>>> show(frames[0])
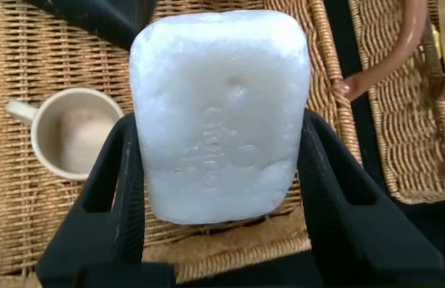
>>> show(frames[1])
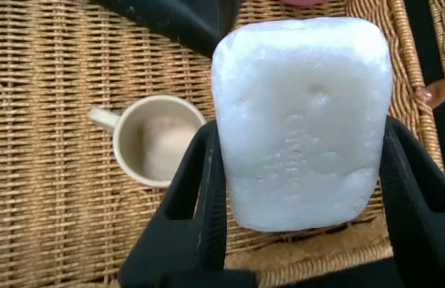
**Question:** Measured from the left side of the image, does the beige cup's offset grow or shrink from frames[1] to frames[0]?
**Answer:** Shrink

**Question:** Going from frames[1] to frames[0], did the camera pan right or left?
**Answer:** Right

